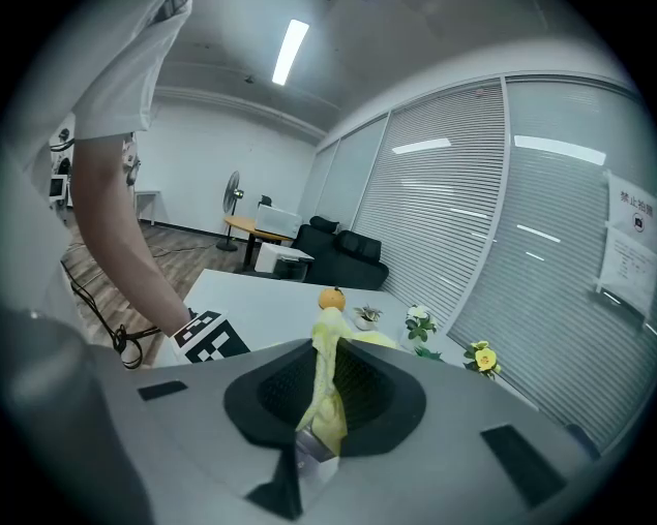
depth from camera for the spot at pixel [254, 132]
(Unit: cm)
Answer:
Roughly 256cm.
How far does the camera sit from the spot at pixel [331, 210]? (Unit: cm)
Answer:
Roughly 200cm.
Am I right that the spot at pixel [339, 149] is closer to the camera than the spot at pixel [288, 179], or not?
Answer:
Yes.
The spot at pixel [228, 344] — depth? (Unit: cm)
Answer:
Roughly 13cm.
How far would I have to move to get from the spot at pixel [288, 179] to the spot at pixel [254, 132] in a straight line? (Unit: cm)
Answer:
Roughly 131cm.
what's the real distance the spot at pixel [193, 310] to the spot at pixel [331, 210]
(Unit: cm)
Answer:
Roughly 192cm.
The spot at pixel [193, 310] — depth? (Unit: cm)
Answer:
Roughly 30cm.
